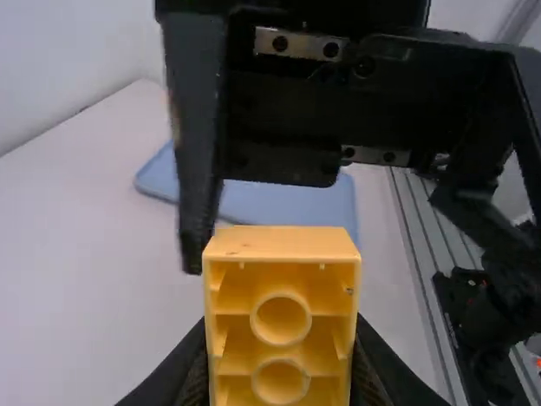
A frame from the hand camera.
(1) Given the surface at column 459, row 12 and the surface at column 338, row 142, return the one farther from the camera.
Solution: Of the surface at column 459, row 12 and the surface at column 338, row 142, the more distant from the viewpoint is the surface at column 459, row 12.
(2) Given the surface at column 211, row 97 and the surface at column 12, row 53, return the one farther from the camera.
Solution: Of the surface at column 211, row 97 and the surface at column 12, row 53, the more distant from the viewpoint is the surface at column 12, row 53.
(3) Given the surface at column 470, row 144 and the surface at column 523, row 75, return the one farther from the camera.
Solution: Of the surface at column 470, row 144 and the surface at column 523, row 75, the more distant from the viewpoint is the surface at column 470, row 144.
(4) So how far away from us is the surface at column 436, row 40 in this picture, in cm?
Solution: The camera's distance to the surface at column 436, row 40 comes out to 11.4 cm.
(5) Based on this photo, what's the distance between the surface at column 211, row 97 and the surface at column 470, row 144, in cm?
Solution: From the surface at column 211, row 97 to the surface at column 470, row 144 it is 10.3 cm.
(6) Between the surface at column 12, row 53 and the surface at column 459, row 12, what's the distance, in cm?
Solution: A string stretched from the surface at column 12, row 53 to the surface at column 459, row 12 would measure 81.8 cm.
